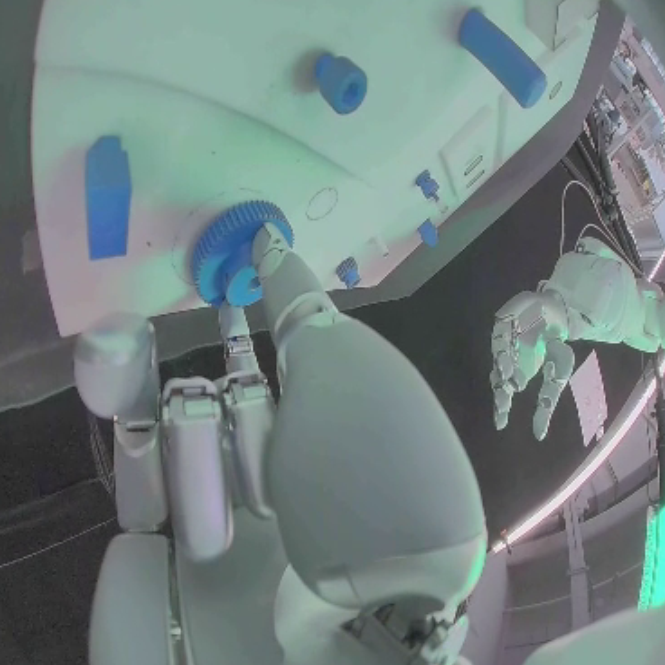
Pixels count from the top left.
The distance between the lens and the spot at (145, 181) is 6.6 centimetres.
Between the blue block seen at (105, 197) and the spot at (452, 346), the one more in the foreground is the blue block seen at (105, 197).
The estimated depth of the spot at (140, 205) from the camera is 7.1 centimetres.
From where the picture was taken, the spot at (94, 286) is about 7.8 centimetres away.
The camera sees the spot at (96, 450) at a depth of 38.7 centimetres.
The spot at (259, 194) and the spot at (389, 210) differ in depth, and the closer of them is the spot at (259, 194).
